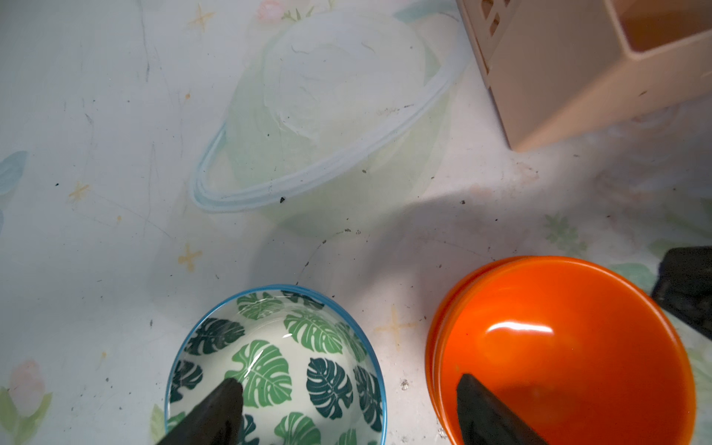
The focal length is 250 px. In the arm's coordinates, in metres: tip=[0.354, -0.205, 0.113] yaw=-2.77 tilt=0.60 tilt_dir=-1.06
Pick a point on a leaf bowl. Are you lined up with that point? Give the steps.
Leaf bowl: at (278, 339)
Going straight down, the gripper lands at: (356, 345)
Gap right in the picture ≈ -0.058 m
Gap up in the picture ≈ -0.009 m, ignoring height (the point only appears above the landing spot because of the viewpoint)
Picture right, in the arm's axes = (cos(yaw), sin(yaw)) = (cos(-2.77), sin(-2.77)) = (-0.932, -0.363)
Picture up, in the arm's axes = (-sin(yaw), cos(yaw)) = (0.363, -0.932)
Move = gap right × picture right + gap up × picture up = -0.058 × (-0.932, -0.363) + (-0.009) × (0.363, -0.932) = (0.051, 0.029) m
Goal = tip + move = (0.354, -0.205) + (0.051, 0.029) = (0.405, -0.176) m
Length of the move = √(0.051² + 0.029²) = 0.059 m
Lined up (within 0.02 m)? 0.059 ≥ 0.02, so no
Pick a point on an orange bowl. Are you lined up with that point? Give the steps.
Orange bowl: at (562, 337)
Going straight down, the gripper lands at: (356, 345)
Gap right in the picture ≈ 0.123 m
Gap up in the picture ≈ -0.001 m
Picture right, in the arm's axes = (cos(yaw), sin(yaw)) = (cos(-2.77), sin(-2.77)) = (-0.932, -0.363)
Picture up, in the arm's axes = (-sin(yaw), cos(yaw)) = (0.363, -0.932)
Move = gap right × picture right + gap up × picture up = 0.123 × (-0.932, -0.363) + (-0.001) × (0.363, -0.932) = (-0.115, -0.044) m
Goal = tip + move = (0.354, -0.205) + (-0.115, -0.044) = (0.239, -0.249) m
Length of the move = √((-0.115)² + (-0.044)²) = 0.123 m
Lined up (within 0.02 m)? 0.123 ≥ 0.02, so no
